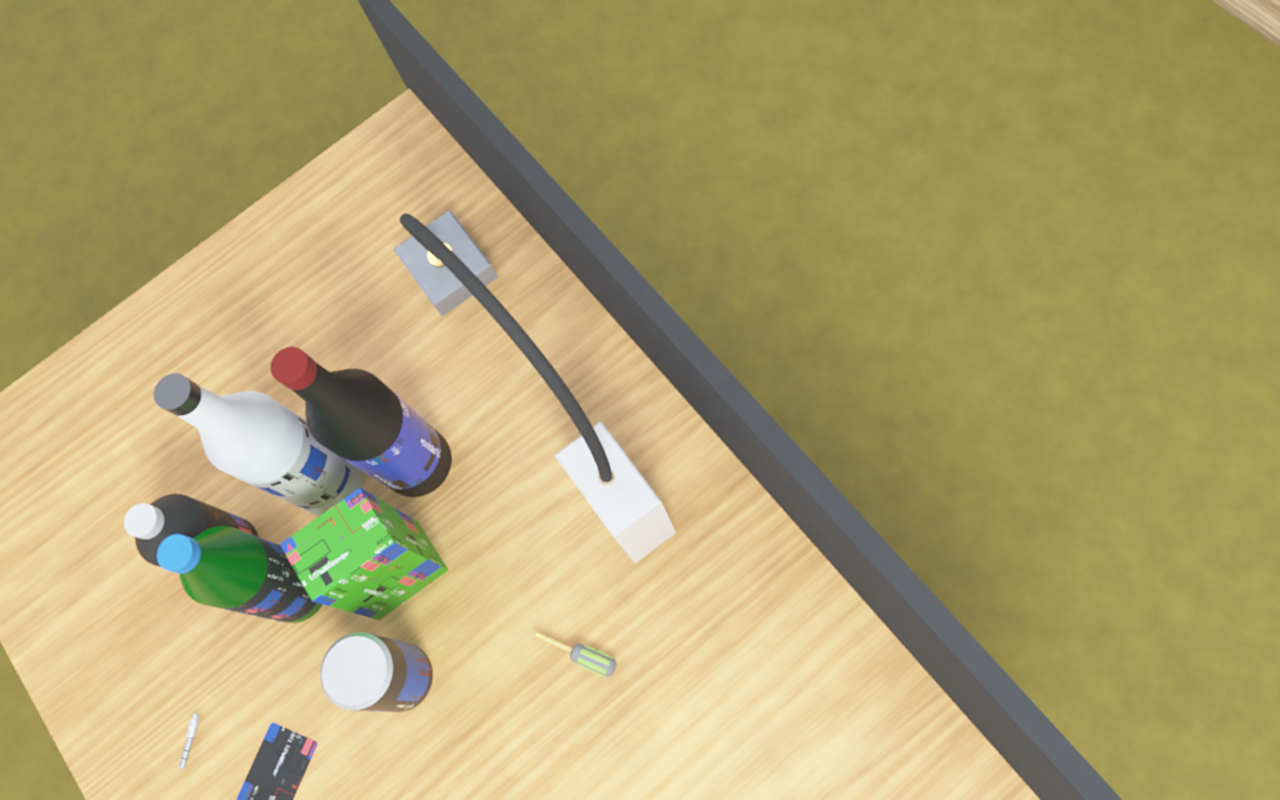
- camera proximity the can at [375, 674] vs point [853, 96]: the can at [375, 674]
- 3D dist the bottle at [261, 444] to the plug at [189, 739]: 34 cm
- line length the screwdriver at [585, 656] to point [463, 288]: 41 cm
- distance from the can at [375, 674] to point [1018, 622]: 120 cm
- nearer item, point [882, 157] vs the plug at [189, 739]: the plug at [189, 739]
- point [1018, 622] vs the bottle at [261, 444] closest: the bottle at [261, 444]
- measured depth of point [313, 392]: 81 cm
- depth of point [372, 639]: 89 cm
